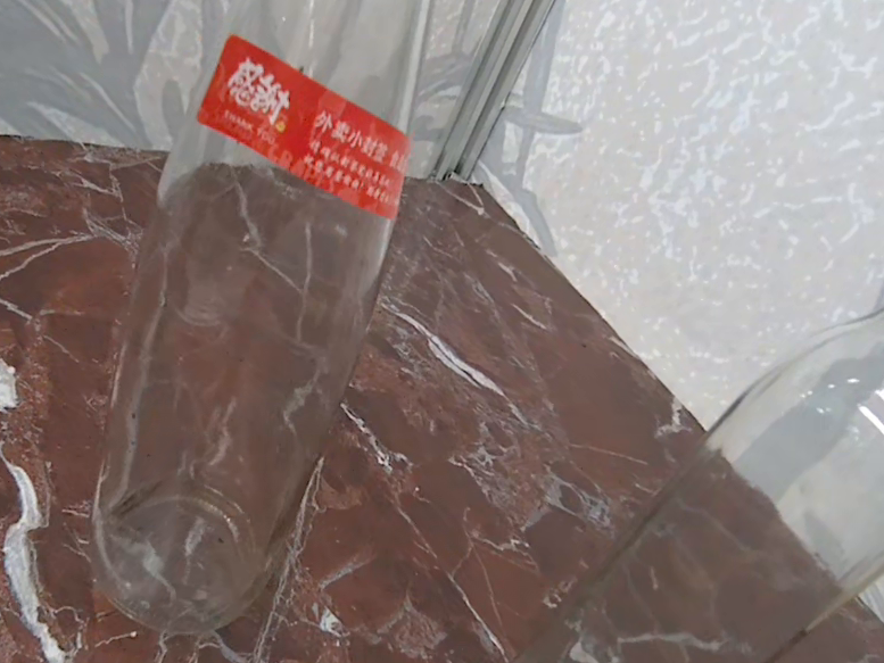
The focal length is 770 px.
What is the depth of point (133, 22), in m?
0.565
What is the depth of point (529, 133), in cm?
71.3
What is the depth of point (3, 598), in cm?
28.8
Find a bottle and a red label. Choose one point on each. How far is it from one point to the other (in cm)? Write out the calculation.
Bottle: pixel (825, 477), depth ≈ 20.1 cm
Red label: pixel (263, 107), depth ≈ 18.0 cm
Difference across the image ≈ 16.8 cm
Depth difference = 20.1 - 18.0 = 2.1 cm
Straight-line distance = sqrt(difference across the image^2 + depth difference^2) = sqrt(16.8^2 + 2.1^2) = 16.9 cm
